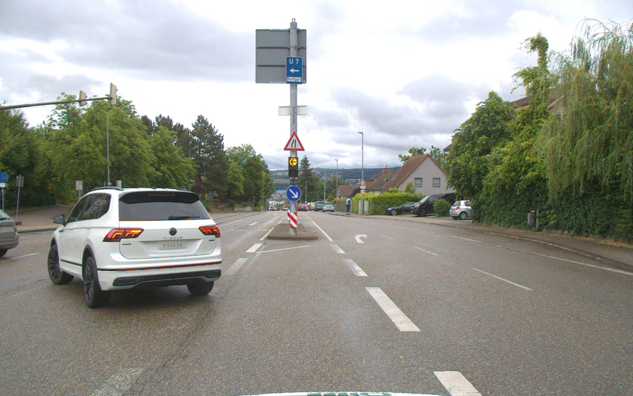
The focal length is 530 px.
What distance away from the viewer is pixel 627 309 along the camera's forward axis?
297 inches

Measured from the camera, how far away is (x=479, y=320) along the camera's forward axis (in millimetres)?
6699

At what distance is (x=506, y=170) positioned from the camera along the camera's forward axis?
26.2 metres

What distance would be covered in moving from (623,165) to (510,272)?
8188 mm

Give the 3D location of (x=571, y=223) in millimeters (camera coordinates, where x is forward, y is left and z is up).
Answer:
(23217, -10906, -1192)

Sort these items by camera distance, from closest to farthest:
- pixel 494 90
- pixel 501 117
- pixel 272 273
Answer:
pixel 272 273 < pixel 501 117 < pixel 494 90

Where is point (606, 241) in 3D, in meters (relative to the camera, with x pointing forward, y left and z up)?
(19.26, -10.30, -1.61)

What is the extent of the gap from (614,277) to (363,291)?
580 centimetres

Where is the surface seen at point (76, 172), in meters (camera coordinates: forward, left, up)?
(42.92, 19.79, 1.70)

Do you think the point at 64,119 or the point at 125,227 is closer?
the point at 125,227

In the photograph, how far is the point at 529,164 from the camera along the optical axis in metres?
25.6

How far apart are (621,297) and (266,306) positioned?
574 cm

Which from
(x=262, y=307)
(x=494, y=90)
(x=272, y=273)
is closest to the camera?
(x=262, y=307)

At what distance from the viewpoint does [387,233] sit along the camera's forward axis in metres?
24.0

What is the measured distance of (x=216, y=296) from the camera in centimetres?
800

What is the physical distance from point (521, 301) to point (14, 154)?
1965 inches

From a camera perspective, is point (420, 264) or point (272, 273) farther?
point (420, 264)

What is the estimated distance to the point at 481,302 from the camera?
26.3 ft

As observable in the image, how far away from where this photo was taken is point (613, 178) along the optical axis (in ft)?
58.3

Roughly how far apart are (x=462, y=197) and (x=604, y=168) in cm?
1611

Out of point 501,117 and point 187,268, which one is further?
point 501,117

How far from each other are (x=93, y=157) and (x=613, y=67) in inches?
1531

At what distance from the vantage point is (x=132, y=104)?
72220 millimetres
